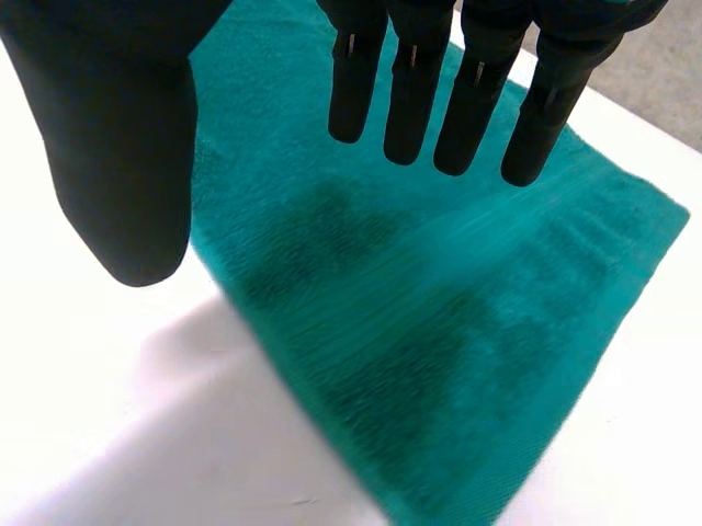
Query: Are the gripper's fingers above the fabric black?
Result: Yes, they are black.
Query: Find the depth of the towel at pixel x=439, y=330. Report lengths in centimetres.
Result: ~18.7 centimetres
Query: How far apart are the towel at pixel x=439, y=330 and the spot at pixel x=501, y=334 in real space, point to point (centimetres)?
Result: ~3.3 centimetres
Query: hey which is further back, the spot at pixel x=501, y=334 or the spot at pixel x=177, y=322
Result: the spot at pixel x=501, y=334
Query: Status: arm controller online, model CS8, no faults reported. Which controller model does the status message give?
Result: The controller model is CS8.
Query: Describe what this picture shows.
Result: A black robotic hand is held above a teal cloth lying on a white surface.
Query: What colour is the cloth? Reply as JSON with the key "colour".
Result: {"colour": "teal"}
